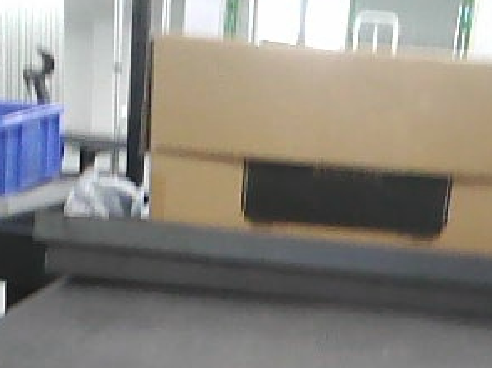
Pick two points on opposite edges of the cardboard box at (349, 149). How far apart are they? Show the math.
True size ≈ 20.8 cm
Opposite edges: (342, 235), (357, 53)
Size in the image = √((357 - 342)² + (235 - 53)²) = 183 px
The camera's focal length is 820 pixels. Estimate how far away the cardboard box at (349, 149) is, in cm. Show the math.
Depth = focal length × true size / size in the image = 820 × 20.8 / 183 = 93.2 cm
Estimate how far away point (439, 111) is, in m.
0.926
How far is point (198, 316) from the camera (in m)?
0.845
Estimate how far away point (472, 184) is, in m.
0.924
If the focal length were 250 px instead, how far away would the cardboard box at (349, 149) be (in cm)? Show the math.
Depth = focal length × true size / size in the image = 250 × 20.8 / 183 = 28.4 cm
